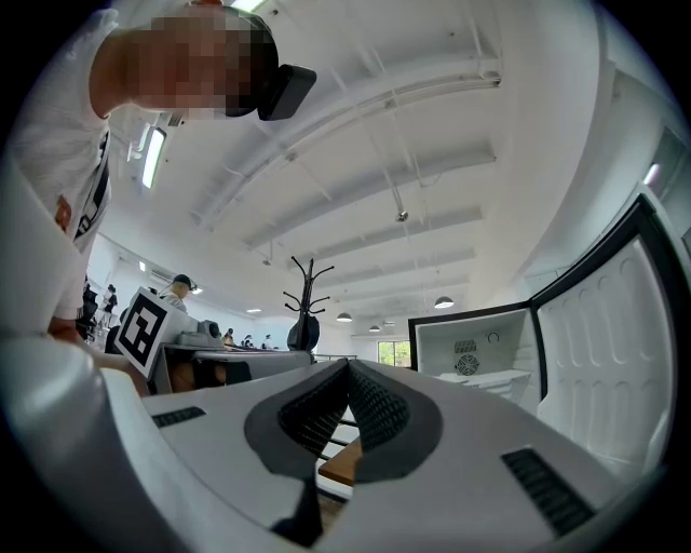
For this image, determine the depth of the black coat stand at <306, 313>. Answer in a sentence.

The black coat stand at <306, 313> sits about 3.9 ft away.

Can you tell how far the spot at pixel <384, 188> is from the camera? Tell me briefly.

Somewhere near 9.4 ft.

If I drew a straight line from the black coat stand at <306, 313> to the spot at pixel <439, 199>, how long would it be? Answer in a sentence.

It comes to 11.5 ft.

Give me the range from the camera to the spot at pixel <438, 248>. Tell me briefly.

Maybe 14.2 ft.

camera to the spot at pixel <400, 393> distance pls
Answer in a sentence.

I'd estimate 0.2 ft.

Depth estimate for the spot at pixel <279, 178>, please. Tell me briefly.

Estimated at 9.1 ft.

Okay, the spot at pixel <282, 203> versus the spot at pixel <394, 229>: which one's closer to the camera? Tell me briefly.

The spot at pixel <282, 203>, it seems.

